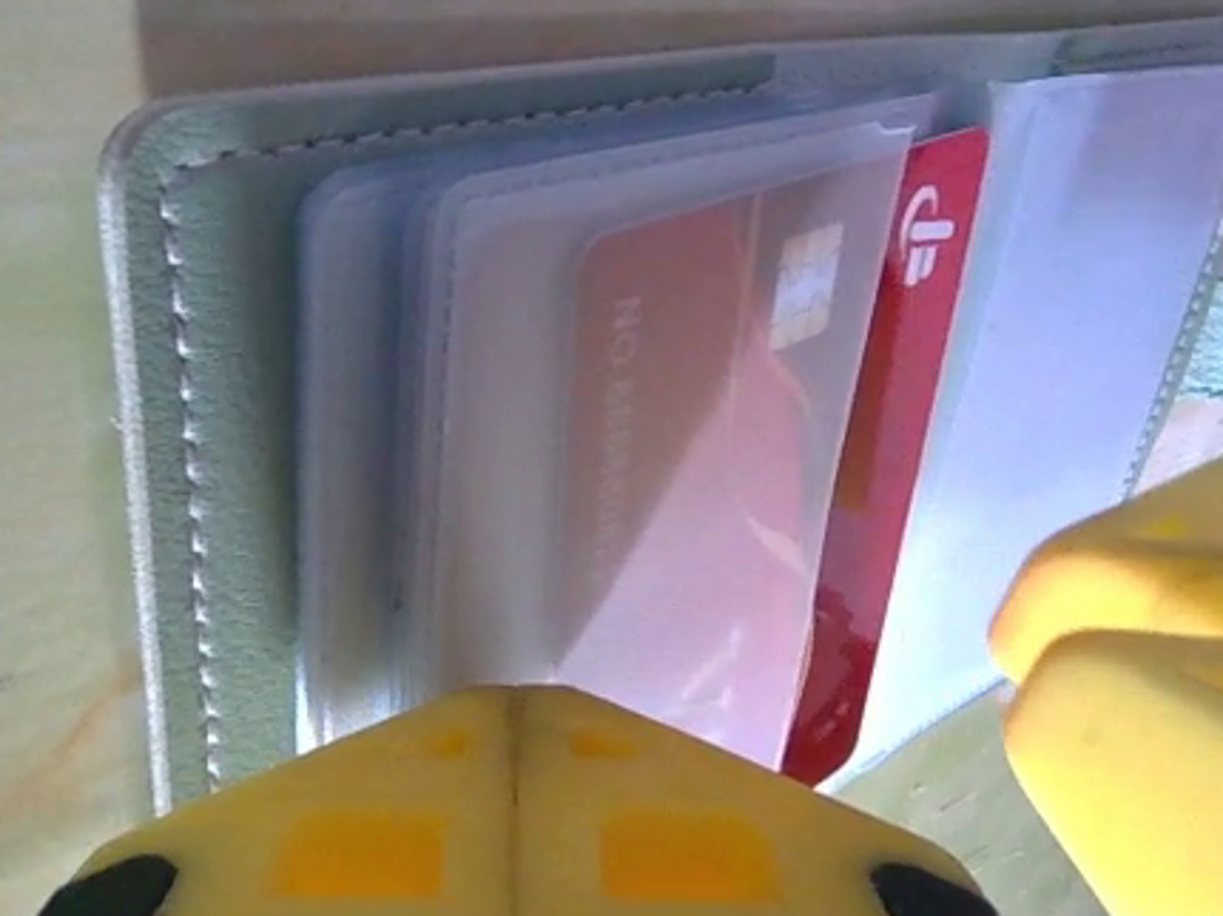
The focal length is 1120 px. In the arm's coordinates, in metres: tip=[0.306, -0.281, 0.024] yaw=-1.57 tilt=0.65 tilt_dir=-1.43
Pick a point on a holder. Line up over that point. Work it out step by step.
Holder: at (197, 470)
Spot straight below the gripper: (513, 673)
Error right in the image ≈ -0.023 m
Error up in the image ≈ 0.026 m
Image right, in the arm's axes = (cos(yaw), sin(yaw)) = (cos(-1.57), sin(-1.57)) = (0.001, -1.000)
Image up, in the arm's axes = (-sin(yaw), cos(yaw)) = (1.000, 0.001)
Move = error right × image right + error up × image up = -0.023 × (0.001, -1.000) + 0.026 × (1.000, 0.001) = (0.026, 0.023) m
Target = tip + move = (0.306, -0.281) + (0.026, 0.023) = (0.332, -0.258) m
Distance to move = √(0.026² + 0.023²) = 0.035 m
Lined up before moving (within 0.02 m)? 0.035 ≥ 0.02, so no
